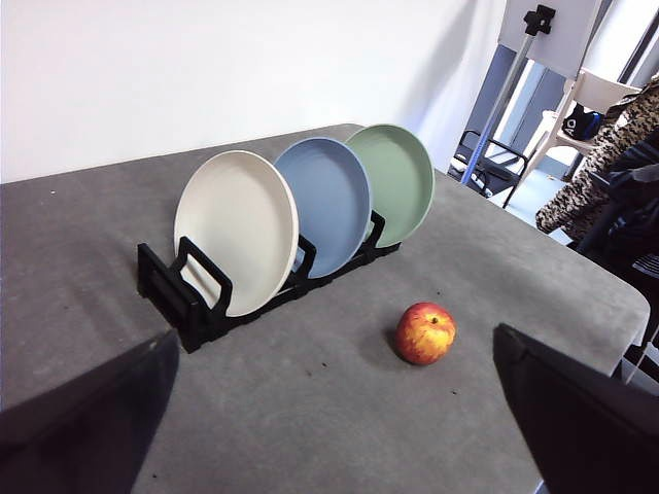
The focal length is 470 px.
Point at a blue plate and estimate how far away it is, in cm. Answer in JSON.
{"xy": [325, 177], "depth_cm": 67.3}
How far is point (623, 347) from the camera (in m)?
0.739
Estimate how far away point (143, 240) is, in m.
0.675
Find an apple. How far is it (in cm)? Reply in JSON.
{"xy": [426, 328], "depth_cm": 57.5}
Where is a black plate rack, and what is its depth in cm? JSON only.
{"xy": [200, 324], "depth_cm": 54.4}
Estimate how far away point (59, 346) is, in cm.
50.9
